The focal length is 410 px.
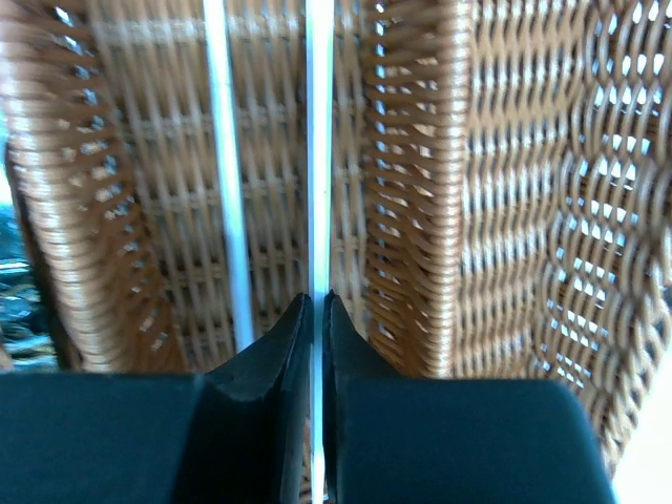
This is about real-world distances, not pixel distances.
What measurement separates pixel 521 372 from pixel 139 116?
22.0 cm

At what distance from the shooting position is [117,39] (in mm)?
112

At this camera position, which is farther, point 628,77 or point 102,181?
point 628,77

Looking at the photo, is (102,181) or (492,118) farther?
(492,118)

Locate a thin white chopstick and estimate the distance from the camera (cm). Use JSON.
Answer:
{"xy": [319, 126], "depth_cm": 13.6}

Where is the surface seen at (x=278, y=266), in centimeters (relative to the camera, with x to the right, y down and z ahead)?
(-2.2, 0.3, 15.5)

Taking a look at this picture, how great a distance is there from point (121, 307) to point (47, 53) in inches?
2.12

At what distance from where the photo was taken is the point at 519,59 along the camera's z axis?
6.10 inches

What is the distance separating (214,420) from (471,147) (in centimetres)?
15.1

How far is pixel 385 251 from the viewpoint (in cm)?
14.9

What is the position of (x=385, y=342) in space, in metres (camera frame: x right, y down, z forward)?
(0.020, 0.033, 0.163)

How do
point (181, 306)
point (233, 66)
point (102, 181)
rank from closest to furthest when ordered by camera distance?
point (102, 181)
point (233, 66)
point (181, 306)

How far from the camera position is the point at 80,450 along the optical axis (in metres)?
0.03

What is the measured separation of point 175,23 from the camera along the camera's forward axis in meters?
0.12

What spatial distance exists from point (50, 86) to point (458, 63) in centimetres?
8.3

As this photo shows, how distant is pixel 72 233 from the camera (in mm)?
79

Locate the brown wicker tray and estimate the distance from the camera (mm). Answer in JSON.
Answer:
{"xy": [420, 189], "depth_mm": 118}

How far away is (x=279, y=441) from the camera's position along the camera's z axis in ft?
0.23

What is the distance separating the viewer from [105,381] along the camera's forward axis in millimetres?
34
